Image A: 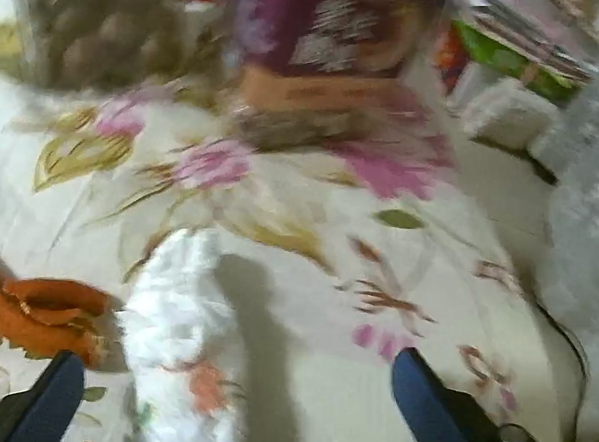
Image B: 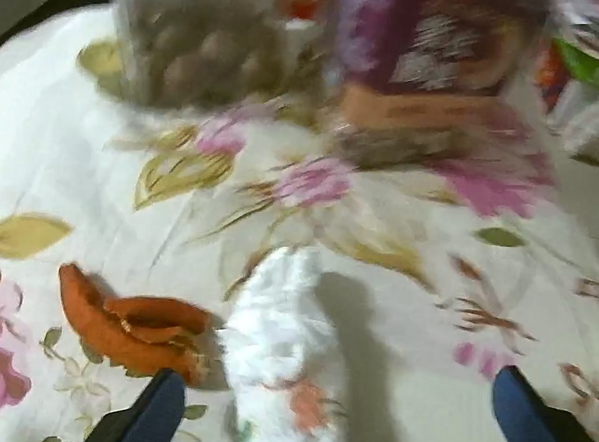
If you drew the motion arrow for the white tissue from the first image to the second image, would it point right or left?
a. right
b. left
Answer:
a. right
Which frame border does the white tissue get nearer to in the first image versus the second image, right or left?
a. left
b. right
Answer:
a. left
